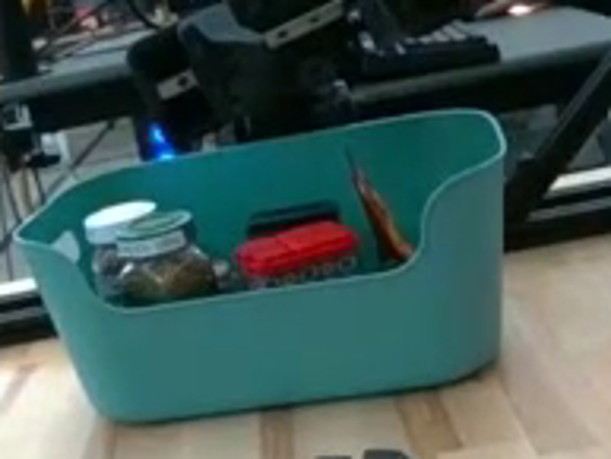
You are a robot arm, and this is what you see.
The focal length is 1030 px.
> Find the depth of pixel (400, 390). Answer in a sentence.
The picture puts pixel (400, 390) at a depth of 55.7cm.
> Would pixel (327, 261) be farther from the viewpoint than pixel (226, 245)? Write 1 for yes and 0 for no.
0
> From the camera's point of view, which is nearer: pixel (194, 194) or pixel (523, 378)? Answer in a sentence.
Out of pixel (194, 194) and pixel (523, 378), closest to the camera is pixel (523, 378).
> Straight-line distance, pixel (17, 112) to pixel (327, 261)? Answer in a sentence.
The distance separating pixel (17, 112) and pixel (327, 261) is roughly 81.4cm.
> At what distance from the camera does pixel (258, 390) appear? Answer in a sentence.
Measured from the camera, pixel (258, 390) is 55.5cm away.
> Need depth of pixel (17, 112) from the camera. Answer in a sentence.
Seen from the camera, pixel (17, 112) lies at a depth of 127.5cm.
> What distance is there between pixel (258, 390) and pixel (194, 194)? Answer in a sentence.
The segment joining pixel (258, 390) and pixel (194, 194) has a length of 17.5cm.
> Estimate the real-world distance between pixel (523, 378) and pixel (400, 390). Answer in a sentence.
The straight-line distance between pixel (523, 378) and pixel (400, 390) is 6.6cm.
